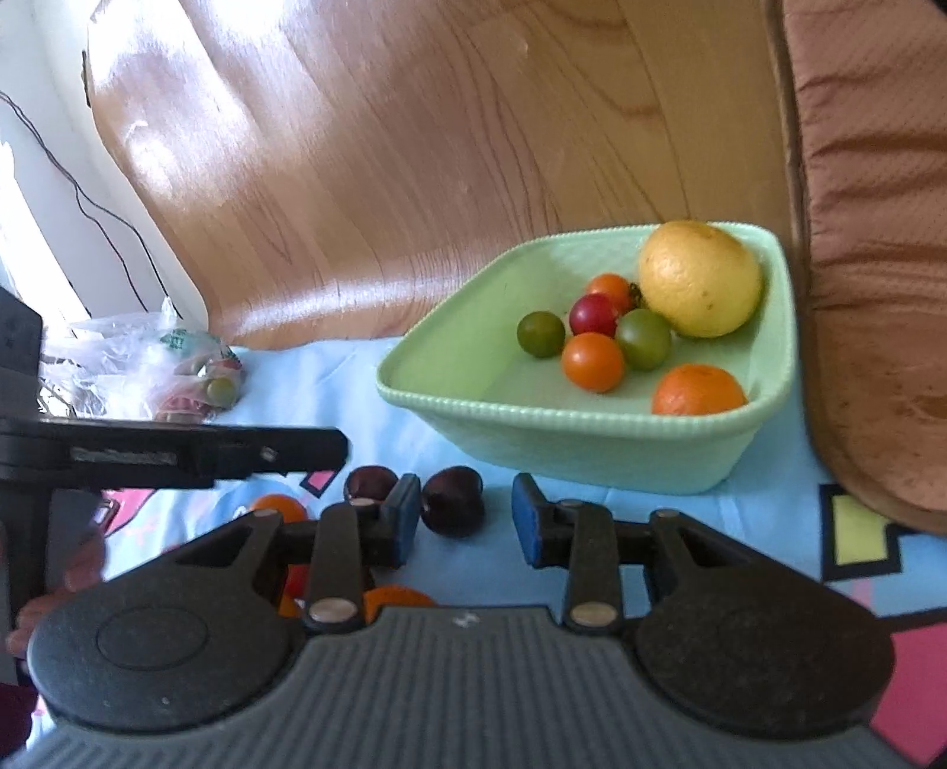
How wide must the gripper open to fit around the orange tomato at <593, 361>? Measured across, the orange tomato at <593, 361> comes to 31 millimeters.
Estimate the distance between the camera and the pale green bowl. From where the picture was taken, the pale green bowl is about 233 millimeters away.
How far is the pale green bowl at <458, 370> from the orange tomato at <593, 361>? The vector from the pale green bowl at <458, 370> to the orange tomato at <593, 361> has a length of 72 millimeters.
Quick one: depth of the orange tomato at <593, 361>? The orange tomato at <593, 361> is at a depth of 196 millimeters.
